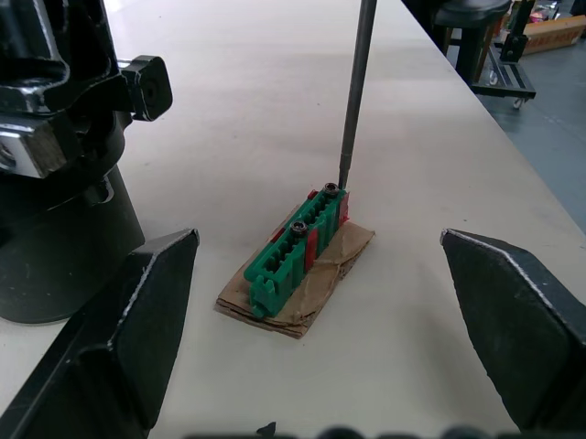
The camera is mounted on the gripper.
1. Estimate how far from the lens the screw at <330, 189> is.
(A) 359 millimetres
(B) 119 millimetres
(C) 207 millimetres
B
2. Guess how far the small green-and-brown block at <301, 251> is from the lens.
(A) 100 millimetres
(B) 148 millimetres
(C) 219 millimetres
A
3. When you look at this photo, can you tell me which of the two, the spot at <234, 26> or the spot at <240, 165>, is positioned farther away from the camera that took it?
(A) the spot at <234, 26>
(B) the spot at <240, 165>
A
4. what is distance between the screw at <330, 189> and the small green-and-brown block at <301, 251>
(A) 29 millimetres
(B) 47 millimetres
(C) 76 millimetres
A
5. In this image, which is closer: the spot at <527, 190> or the spot at <119, 189>?
(A) the spot at <119, 189>
(B) the spot at <527, 190>
A
6. Identify the one closer to the camera: the spot at <461, 102> or the spot at <546, 305>.
(A) the spot at <546, 305>
(B) the spot at <461, 102>
A
